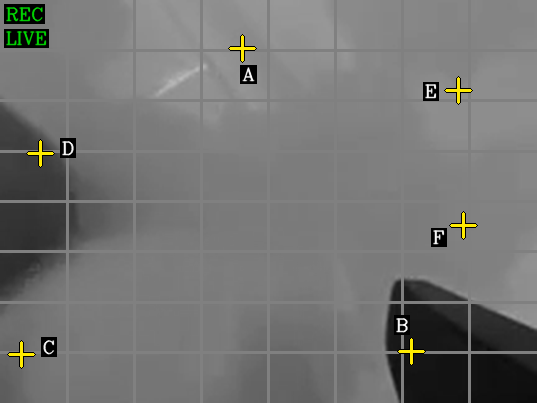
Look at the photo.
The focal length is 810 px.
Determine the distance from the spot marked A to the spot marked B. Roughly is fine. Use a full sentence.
As the crow flies, the spot marked A to the spot marked B is 9 cm.
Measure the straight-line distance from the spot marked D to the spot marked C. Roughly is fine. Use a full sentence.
The segment joining the spot marked D and the spot marked C has a length of 5 cm.
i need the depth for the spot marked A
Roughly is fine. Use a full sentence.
The spot marked A has a depth from the camera of 17 cm.
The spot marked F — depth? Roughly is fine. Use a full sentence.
The depth at the spot marked F is 15 cm.
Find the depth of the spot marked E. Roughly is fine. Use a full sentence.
The range from the camera to the spot marked E is 16 cm.
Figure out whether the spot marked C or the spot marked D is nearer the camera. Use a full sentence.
Looking at the spot marked D and the spot marked C, what sits nearer the lens is the spot marked C.
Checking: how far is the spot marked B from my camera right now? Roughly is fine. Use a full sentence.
The distance from the camera to the spot marked B comes out to 11 cm.
